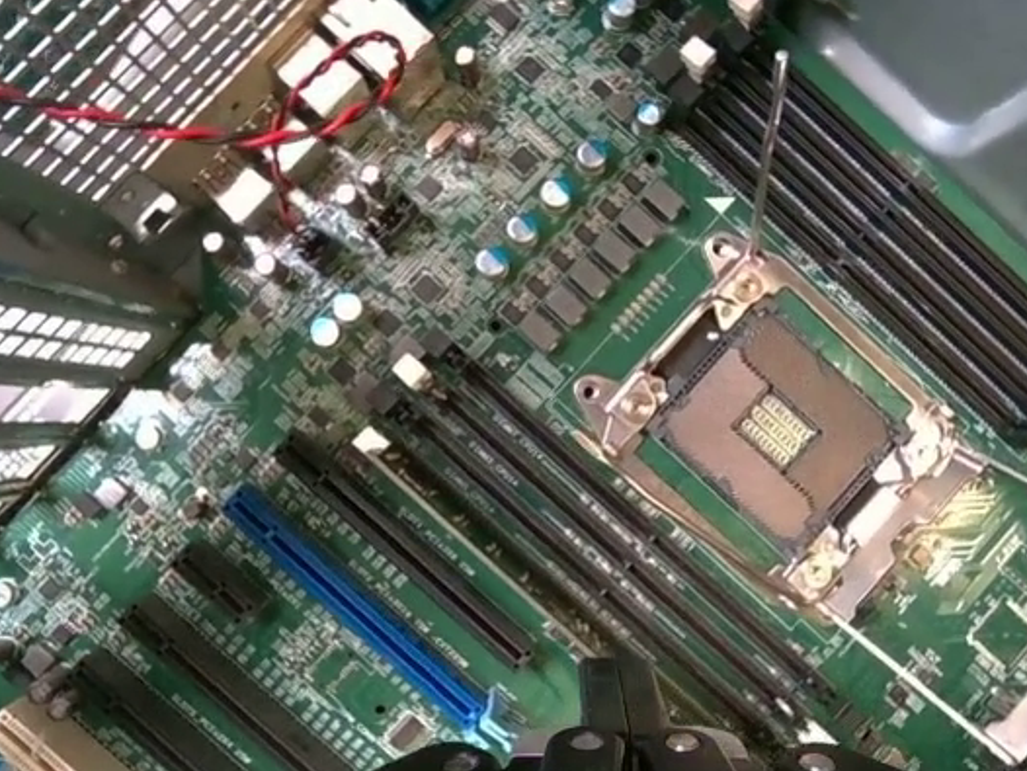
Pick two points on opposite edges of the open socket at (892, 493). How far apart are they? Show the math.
True size ≈ 7.0 cm
Edge pixels: (808, 605), (952, 415)
Size in pixels = √((952 − 808)² + (605 − 415)²) = 238 px
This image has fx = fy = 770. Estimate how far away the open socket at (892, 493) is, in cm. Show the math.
Depth = focal length × true size / size in pixels = 770 × 7.0 / 238 = 22.6 cm
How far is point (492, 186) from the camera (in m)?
0.221
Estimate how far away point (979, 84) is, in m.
0.197
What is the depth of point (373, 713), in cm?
21.6
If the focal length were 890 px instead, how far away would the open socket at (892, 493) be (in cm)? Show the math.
Depth = focal length × true size / size in pixels = 890 × 7.0 / 238 = 26.2 cm
